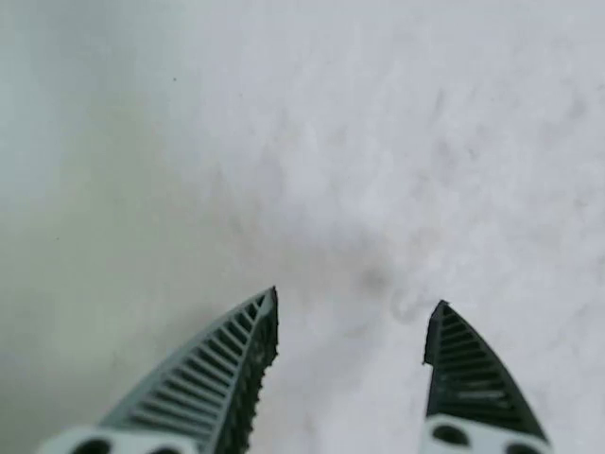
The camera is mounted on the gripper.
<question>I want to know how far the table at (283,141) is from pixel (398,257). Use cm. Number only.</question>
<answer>5.4</answer>
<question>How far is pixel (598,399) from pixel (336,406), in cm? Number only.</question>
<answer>8.2</answer>
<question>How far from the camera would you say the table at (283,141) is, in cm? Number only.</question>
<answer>14.4</answer>
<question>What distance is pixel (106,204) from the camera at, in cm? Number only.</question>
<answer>15.1</answer>
